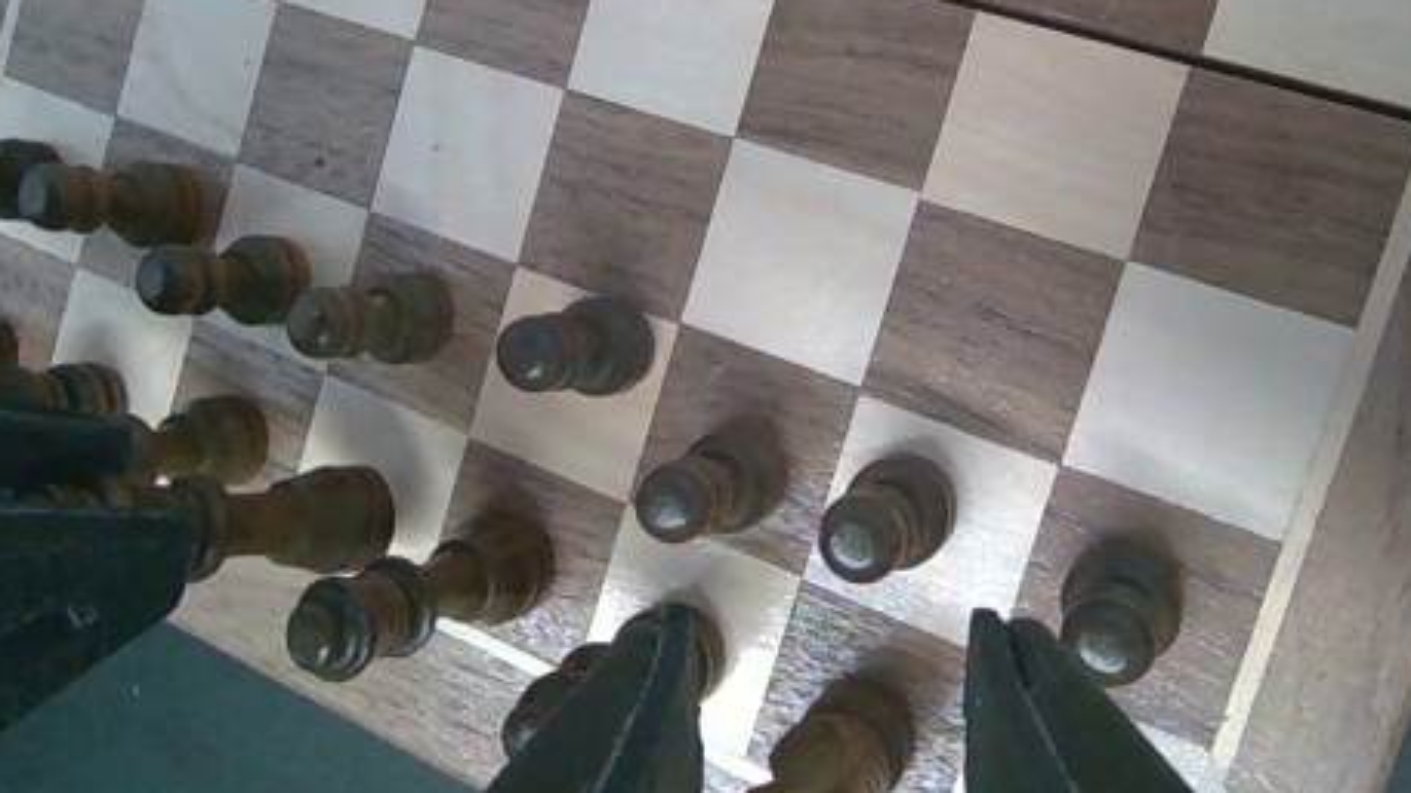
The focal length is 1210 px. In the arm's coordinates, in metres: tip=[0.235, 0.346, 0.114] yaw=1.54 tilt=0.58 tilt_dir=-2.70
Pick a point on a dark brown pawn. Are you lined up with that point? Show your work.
Dark brown pawn: pixel (887, 526)
Where the gripper would land: (991, 532)
Gap right in the picture ≈ -0.009 m
Gap up in the picture ≈ 0.004 m
Picture right, in the arm's axes = (cos(yaw), sin(yaw)) = (cos(1.54), sin(1.54)) = (0.031, 1.000)
Picture up, in the arm's axes = (-sin(yaw), cos(yaw)) = (-1.000, 0.031)
Move = gap right · picture right + gap up · picture up = -0.009 · (0.031, 1.000) + 0.004 · (-1.000, 0.031) = (-0.004, -0.009) m
Target = tip + move = (0.235, 0.346) + (-0.004, -0.009) = (0.231, 0.337) m
Length of the move = √((-0.004)² + (-0.009)²) = 0.010 m
Lined up (within 0.02 m)? 0.010 < 0.02, so yes
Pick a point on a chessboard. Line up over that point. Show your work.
Chessboard: pixel (1218, 316)
Where the gripper would land: (991, 532)
Gap right in the picture ≈ 0.031 m
Gap up in the picture ≈ 0.030 m
Picture right, in the arm's axes = (cos(yaw), sin(yaw)) = (cos(1.54), sin(1.54)) = (0.031, 1.000)
Picture up, in the arm's axes = (-sin(yaw), cos(yaw)) = (-1.000, 0.031)
Move = gap right · picture right + gap up · picture up = 0.031 · (0.031, 1.000) + 0.030 · (-1.000, 0.031) = (-0.029, 0.032) m
Target = tip + move = (0.235, 0.346) + (-0.029, 0.032) = (0.206, 0.378) m
Length of the move = √((-0.029)² + 0.032²) = 0.043 m
Already lined up (within 0.02 m)? 0.043 ≥ 0.02, so no
